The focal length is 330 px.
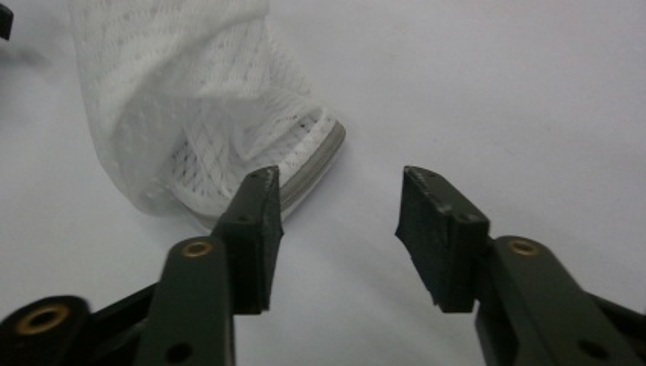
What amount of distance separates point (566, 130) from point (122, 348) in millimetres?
195

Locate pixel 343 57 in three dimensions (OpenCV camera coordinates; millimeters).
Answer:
(14, -83, 219)

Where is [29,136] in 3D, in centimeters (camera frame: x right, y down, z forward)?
(-21.2, -3.3, 23.8)

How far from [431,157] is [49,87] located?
0.975 feet

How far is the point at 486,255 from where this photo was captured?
0.237 feet

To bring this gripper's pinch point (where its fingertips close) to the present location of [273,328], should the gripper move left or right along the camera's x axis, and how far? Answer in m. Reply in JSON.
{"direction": "left", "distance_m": 0.030}

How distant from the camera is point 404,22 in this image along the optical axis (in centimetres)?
22.5

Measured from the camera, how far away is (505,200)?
0.493 ft

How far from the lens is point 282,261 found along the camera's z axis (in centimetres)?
15.5

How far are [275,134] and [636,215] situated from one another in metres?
0.161

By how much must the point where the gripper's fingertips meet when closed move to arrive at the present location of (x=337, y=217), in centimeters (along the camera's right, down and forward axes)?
(-0.2, 1.0, 4.9)

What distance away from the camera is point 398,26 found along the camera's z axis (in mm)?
224

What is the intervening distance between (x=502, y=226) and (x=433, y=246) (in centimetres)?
8.3

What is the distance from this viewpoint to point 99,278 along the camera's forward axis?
16.9 centimetres

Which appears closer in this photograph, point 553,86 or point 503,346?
point 503,346

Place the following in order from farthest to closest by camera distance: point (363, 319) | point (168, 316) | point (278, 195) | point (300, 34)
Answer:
1. point (300, 34)
2. point (363, 319)
3. point (278, 195)
4. point (168, 316)

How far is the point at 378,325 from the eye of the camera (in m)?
0.134

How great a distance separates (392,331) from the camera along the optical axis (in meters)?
0.132

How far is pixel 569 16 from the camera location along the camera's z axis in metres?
0.199

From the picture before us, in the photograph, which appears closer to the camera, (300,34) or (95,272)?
(95,272)

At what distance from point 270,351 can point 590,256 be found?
0.135m

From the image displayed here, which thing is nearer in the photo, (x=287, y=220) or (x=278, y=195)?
(x=278, y=195)

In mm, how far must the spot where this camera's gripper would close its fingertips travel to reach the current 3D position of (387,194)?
55

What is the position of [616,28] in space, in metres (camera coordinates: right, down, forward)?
(0.167, -0.088, 0.187)

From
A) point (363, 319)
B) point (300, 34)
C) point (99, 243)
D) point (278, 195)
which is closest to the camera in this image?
point (278, 195)

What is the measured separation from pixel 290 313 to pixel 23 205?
189 millimetres

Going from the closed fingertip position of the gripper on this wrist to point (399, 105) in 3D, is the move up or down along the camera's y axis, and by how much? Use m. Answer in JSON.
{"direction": "up", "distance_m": 0.050}
